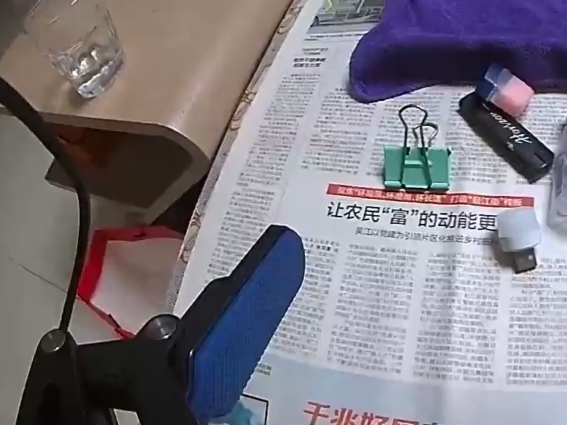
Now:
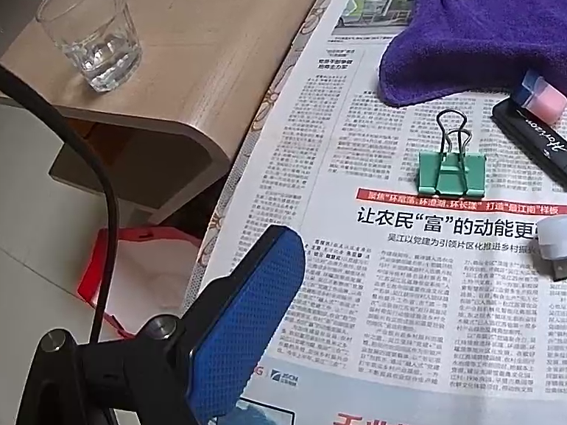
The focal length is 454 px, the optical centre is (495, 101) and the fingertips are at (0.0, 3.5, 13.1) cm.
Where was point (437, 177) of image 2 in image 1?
[402, 171]
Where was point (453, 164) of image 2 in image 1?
[417, 158]
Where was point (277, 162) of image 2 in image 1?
[253, 160]
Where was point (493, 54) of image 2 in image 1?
[458, 48]
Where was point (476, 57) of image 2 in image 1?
[442, 52]
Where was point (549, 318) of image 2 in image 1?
[510, 310]
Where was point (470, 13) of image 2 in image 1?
[440, 8]
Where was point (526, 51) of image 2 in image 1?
[491, 44]
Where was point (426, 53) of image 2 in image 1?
[394, 49]
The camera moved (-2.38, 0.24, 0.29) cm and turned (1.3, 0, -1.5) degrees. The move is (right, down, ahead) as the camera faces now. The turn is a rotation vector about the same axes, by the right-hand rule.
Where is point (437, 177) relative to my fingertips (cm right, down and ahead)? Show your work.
Same point in image 1: (402, 171)
Lens distortion: small
Without the rotation = (402, 171) rotated by (-1.3, 0, 1.5) degrees = (400, 179)
Disparity in x = 400 − 437 = -37 px
Pixels from centre = 400 − 495 = -95 px
Depth = (focal length × move right − pixels from centre × move ahead) / disparity = (454 × (-2.38) − (-95) × 0.29) / (-37) = (-1080.52 − (-27.55)) / (-37) = -1052.97 / (-37) = 28.5 cm
Right of the camera = (x − centre x) × depth / focal length = (437 − 495) × 28.5 / 454 = -3.6 cm
Down from the camera = (y − centre y) × depth / focal length = (177 − 101) × 28.5 / 454 = 4.8 cm
From the fingertips = (right, down, depth) − fingertips = (-3.6, 4.8, 28.5) − (0.0, 3.5, 13.1) = (-3.6, 1.3, 15.4) cm
Between the fingers? no
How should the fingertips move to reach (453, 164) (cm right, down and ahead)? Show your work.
Same point in image 1: (417, 158)
Lens distortion: small
Without the rotation = (417, 158) rotated by (-1.3, 0, 1.5) degrees = (415, 166)
Disparity in x = 415 − 453 = -38 px
Pixels from centre = 415 − 495 = -80 px
Depth = (focal length × move right − pixels from centre × move ahead) / disparity = (454 × (-2.38) − (-80) × 0.29) / (-38) = (-1080.52 − (-23.2)) / (-38) = -1057.32 / (-38) = 27.8 cm
Right of the camera = (x − centre x) × depth / focal length = (453 − 495) × 27.8 / 454 = -2.6 cm
Down from the camera = (y − centre y) × depth / focal length = (164 − 101) × 27.8 / 454 = 3.9 cm
From the fingertips = (right, down, depth) − fingertips = (-2.6, 3.9, 27.8) − (0.0, 3.5, 13.1) = (-2.6, 0.4, 14.7) cm
Between the fingers? no
